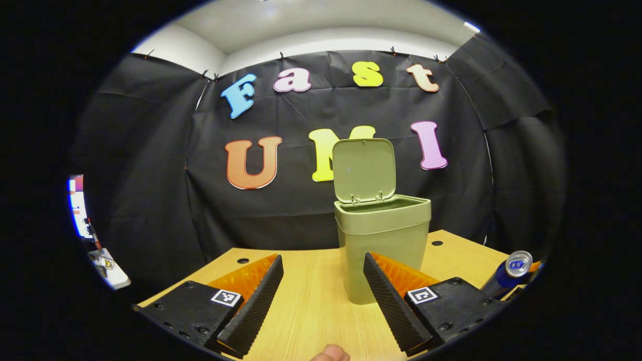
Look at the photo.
the surface at column 393, row 68 z-depth - 75.1 centimetres
the surface at column 241, row 146 z-depth - 75.2 centimetres
the surface at column 304, row 87 z-depth - 78.6 centimetres
the surface at column 358, row 287 z-depth - 26.2 centimetres
the surface at column 212, row 195 z-depth - 69.0 centimetres
